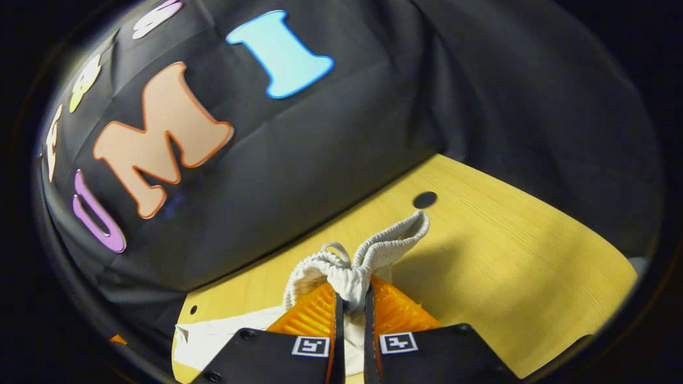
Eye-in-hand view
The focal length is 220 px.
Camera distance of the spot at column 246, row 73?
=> It's about 14.7 in away.
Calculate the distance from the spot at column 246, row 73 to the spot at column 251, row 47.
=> It's about 3.3 in.
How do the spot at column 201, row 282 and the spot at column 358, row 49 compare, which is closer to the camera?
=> The spot at column 358, row 49 sits closer.
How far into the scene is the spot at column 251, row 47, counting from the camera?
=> 13.7 in.
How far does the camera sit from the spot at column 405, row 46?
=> 16.6 in.
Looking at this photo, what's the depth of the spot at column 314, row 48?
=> 15.2 in, roughly.
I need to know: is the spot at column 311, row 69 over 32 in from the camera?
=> No
